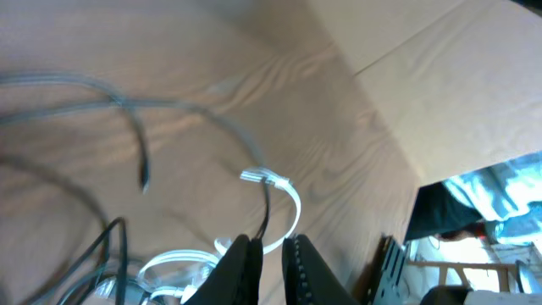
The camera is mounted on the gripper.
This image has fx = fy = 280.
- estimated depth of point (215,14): 513 millimeters
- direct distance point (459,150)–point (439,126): 89 millimeters
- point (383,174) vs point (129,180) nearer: point (129,180)
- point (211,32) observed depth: 485 millimeters
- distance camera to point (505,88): 662 millimeters
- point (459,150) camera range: 773 millimeters
